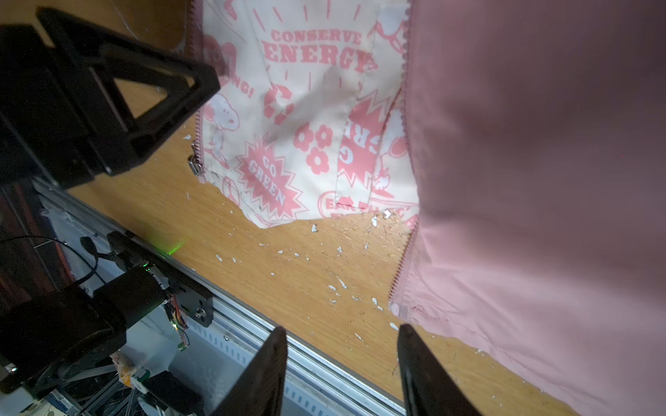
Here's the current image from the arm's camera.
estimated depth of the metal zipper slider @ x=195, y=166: 22.6 cm
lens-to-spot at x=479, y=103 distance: 10.2 cm
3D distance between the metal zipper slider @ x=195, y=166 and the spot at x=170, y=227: 12.6 cm
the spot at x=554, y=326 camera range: 12.6 cm
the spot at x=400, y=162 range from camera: 12.7 cm
